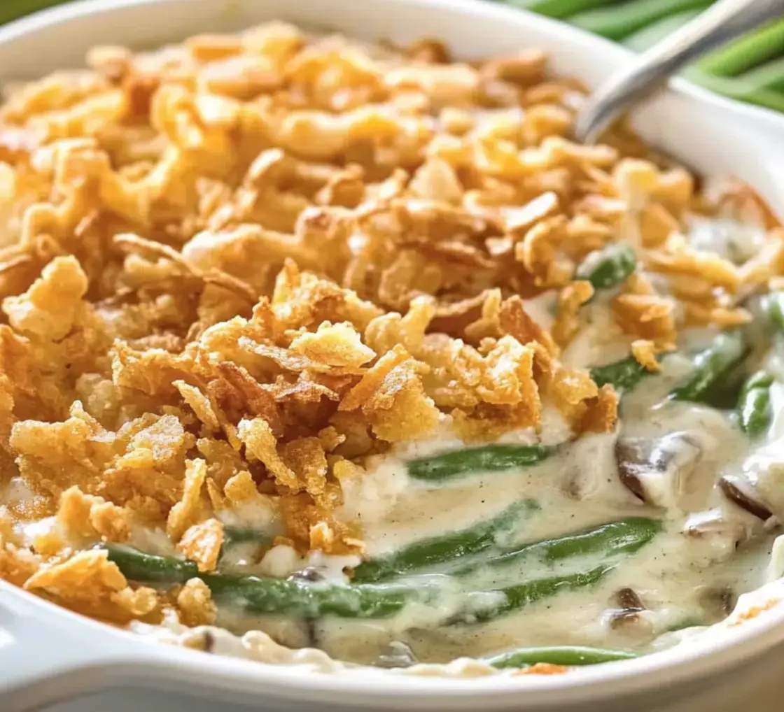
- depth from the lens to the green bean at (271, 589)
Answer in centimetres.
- 34.9cm
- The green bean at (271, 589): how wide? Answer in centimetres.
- 0.7cm
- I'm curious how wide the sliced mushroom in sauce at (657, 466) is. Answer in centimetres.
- 1.7cm
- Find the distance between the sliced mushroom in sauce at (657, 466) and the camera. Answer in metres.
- 0.386m
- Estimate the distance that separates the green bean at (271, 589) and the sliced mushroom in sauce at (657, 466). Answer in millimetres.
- 103mm
